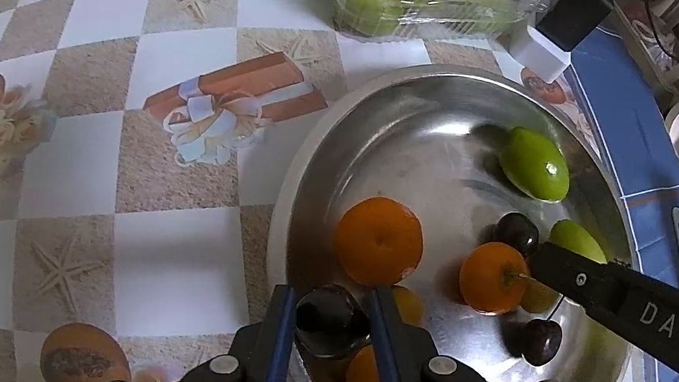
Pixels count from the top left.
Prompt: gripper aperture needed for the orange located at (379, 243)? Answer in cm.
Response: 3.9 centimeters.

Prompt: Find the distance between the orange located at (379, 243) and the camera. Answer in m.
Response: 0.153 meters.

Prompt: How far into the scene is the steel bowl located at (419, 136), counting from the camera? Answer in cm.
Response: 21.0 centimeters.

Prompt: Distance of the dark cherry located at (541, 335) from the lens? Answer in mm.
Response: 165 millimeters.

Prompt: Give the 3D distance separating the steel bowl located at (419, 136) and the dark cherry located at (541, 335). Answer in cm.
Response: 13.5 centimeters.

